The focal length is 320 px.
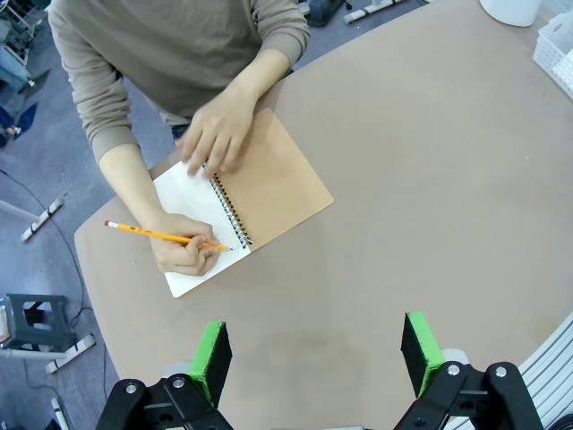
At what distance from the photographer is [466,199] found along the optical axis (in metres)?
0.41

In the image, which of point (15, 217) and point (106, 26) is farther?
point (15, 217)

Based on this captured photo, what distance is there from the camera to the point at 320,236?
446 mm

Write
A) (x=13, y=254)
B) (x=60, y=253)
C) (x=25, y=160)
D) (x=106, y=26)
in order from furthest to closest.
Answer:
(x=25, y=160)
(x=13, y=254)
(x=60, y=253)
(x=106, y=26)

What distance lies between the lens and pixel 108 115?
0.51 meters

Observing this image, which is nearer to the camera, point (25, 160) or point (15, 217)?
point (15, 217)

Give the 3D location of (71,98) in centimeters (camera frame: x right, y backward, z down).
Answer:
(-179.0, -214.0, -100.4)

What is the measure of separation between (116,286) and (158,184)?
7.62 inches

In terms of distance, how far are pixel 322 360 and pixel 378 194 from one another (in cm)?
23.9

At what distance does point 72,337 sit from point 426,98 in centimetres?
195.9

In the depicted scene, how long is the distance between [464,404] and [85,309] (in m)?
1.92

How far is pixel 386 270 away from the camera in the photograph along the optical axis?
16.17 inches

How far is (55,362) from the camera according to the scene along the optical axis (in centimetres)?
147.1

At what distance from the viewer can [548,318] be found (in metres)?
0.33

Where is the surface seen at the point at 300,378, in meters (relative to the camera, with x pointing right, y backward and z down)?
(0.019, -0.395, 0.211)

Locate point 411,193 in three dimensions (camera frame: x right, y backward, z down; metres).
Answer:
(0.176, -0.432, -0.036)

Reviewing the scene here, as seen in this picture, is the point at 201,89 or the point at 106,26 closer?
the point at 106,26

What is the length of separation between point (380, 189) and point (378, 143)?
75mm

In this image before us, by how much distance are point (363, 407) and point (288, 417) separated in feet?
0.33

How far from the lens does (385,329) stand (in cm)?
38.9

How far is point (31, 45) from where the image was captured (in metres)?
2.99

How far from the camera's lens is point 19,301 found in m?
1.27

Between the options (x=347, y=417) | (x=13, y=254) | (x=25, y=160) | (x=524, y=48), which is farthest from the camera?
(x=25, y=160)
